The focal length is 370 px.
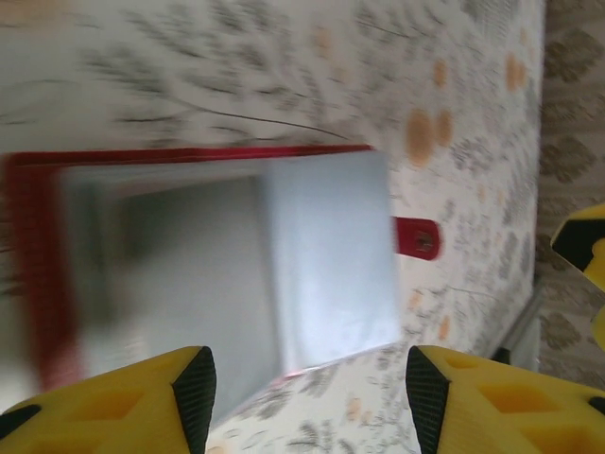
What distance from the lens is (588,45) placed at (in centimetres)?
48.9

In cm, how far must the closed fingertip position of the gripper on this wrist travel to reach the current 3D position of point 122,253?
6.2

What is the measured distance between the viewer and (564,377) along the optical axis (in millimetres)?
614

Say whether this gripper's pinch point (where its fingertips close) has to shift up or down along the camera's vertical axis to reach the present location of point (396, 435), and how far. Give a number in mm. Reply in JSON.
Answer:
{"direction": "down", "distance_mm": 116}

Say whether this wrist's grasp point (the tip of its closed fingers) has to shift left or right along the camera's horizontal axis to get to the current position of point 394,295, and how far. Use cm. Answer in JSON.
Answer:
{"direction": "right", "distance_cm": 4.1}

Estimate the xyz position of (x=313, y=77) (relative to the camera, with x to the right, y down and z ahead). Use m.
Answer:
(0.004, -0.069, 0.170)

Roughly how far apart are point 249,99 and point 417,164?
0.474 ft

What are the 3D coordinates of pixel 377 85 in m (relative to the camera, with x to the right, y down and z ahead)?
(0.041, -0.080, 0.208)

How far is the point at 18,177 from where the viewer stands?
92 millimetres

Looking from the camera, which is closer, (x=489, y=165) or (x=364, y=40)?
(x=364, y=40)

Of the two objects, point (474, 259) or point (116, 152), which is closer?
point (116, 152)

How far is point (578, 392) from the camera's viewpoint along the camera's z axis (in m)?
0.066

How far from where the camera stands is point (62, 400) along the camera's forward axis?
0.215ft

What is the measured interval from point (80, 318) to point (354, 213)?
0.110 m

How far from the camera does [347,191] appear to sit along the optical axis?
0.162 metres

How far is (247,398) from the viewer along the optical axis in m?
0.143

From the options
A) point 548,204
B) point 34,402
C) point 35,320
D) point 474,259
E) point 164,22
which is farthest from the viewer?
point 548,204

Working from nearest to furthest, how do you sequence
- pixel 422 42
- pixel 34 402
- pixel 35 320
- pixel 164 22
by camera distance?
pixel 34 402 < pixel 35 320 < pixel 164 22 < pixel 422 42

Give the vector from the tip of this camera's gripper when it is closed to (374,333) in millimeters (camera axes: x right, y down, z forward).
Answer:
(31, 16, 81)

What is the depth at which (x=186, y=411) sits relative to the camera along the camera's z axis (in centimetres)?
7.5

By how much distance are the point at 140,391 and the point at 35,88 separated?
82 mm

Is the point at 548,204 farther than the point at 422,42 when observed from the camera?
Yes

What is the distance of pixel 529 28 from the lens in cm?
42.0

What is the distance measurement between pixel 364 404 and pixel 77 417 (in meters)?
0.198

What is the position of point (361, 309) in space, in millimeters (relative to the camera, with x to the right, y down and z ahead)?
(26, 38, 171)

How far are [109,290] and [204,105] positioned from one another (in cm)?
7.0

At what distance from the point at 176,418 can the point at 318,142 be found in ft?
0.443
